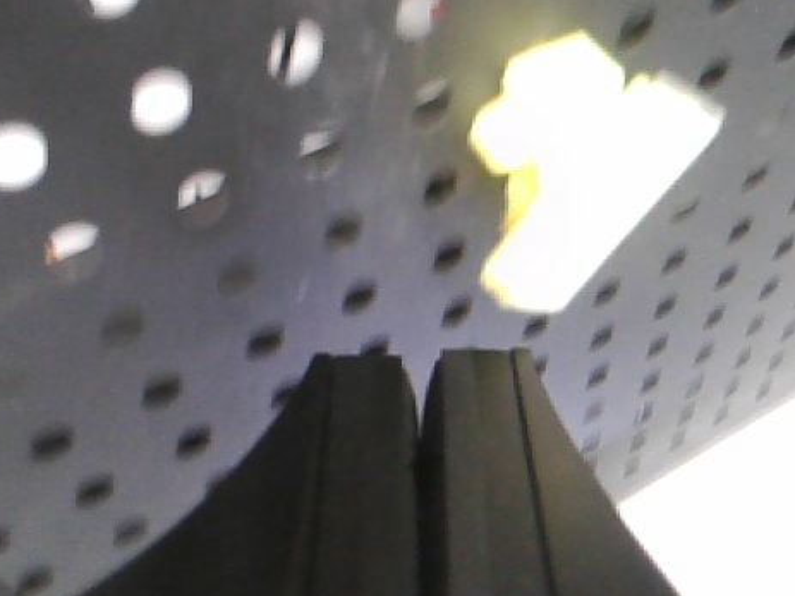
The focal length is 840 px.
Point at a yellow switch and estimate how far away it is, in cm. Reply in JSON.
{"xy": [589, 146], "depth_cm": 11.5}
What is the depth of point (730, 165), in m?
0.157
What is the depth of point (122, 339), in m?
0.117
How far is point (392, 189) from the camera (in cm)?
12.1
